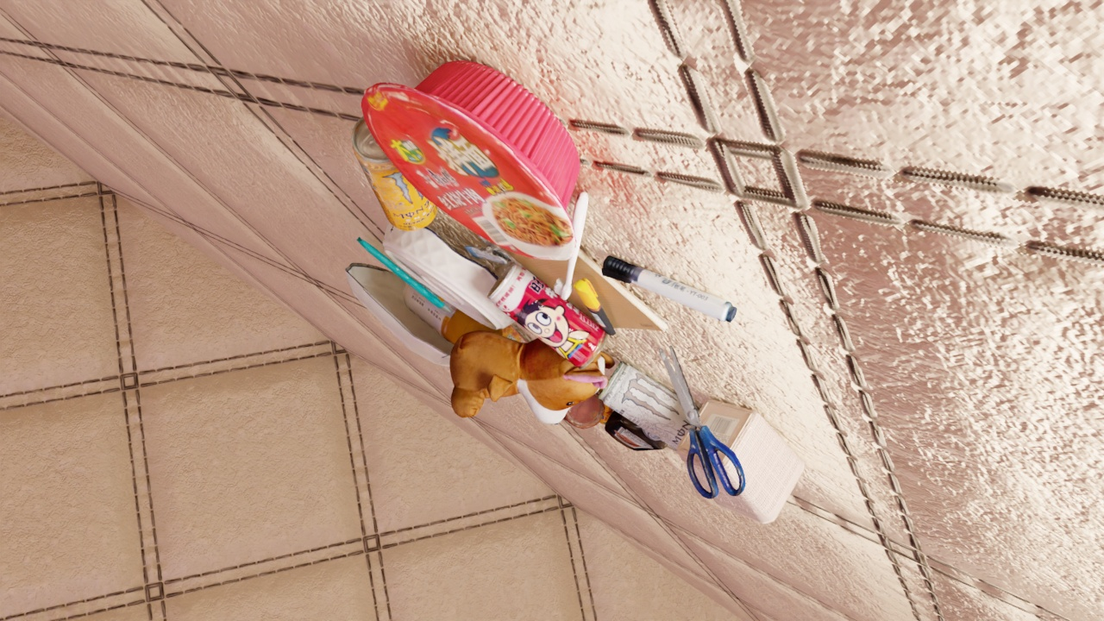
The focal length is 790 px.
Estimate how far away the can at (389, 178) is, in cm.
78.0
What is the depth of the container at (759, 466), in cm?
89.6
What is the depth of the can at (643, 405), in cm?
97.5
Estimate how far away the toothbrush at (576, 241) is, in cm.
71.7
